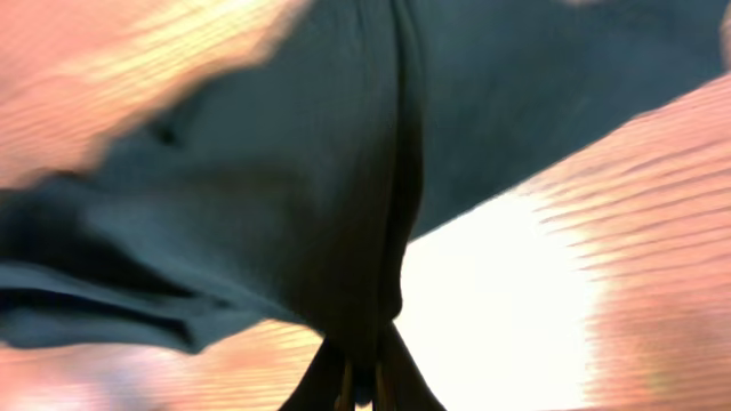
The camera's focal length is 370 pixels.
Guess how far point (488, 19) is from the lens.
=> 0.196 m
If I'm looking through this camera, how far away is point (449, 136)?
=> 0.223 m
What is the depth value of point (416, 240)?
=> 0.253 m
